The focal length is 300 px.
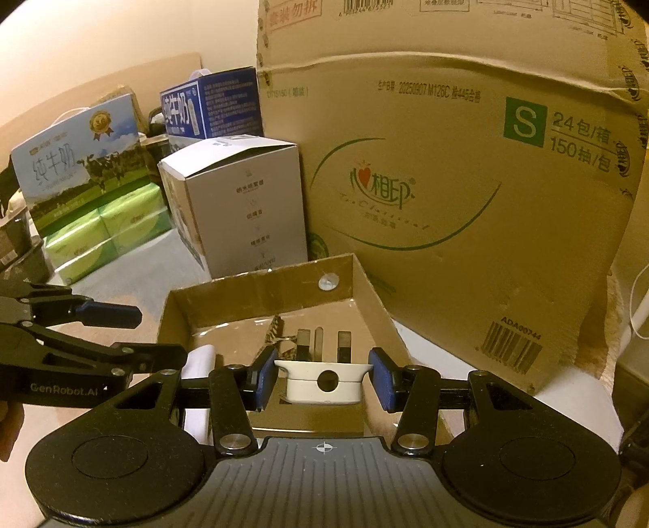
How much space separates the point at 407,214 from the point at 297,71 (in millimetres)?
190

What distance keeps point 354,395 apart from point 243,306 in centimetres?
24.5

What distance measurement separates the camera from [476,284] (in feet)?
0.774

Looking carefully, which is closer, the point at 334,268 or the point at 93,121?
the point at 334,268

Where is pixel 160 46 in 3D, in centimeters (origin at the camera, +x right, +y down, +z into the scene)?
(-93.6, -133.8, 115.2)

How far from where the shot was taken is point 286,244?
1.216 feet

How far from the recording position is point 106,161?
0.445m

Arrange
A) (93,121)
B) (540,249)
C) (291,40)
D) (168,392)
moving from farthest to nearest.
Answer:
(93,121) → (291,40) → (540,249) → (168,392)

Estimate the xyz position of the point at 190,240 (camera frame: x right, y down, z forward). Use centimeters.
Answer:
(-15.5, -4.7, 32.7)

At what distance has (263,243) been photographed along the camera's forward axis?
0.346 metres

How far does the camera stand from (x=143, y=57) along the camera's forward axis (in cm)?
112.2

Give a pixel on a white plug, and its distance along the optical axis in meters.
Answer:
(323,380), 0.122 meters

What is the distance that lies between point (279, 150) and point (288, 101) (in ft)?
0.197

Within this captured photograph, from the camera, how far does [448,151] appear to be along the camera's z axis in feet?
0.647

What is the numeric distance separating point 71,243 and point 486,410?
62.1 cm

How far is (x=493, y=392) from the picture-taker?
76 millimetres

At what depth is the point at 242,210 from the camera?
30.9 cm

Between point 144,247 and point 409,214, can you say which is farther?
point 144,247
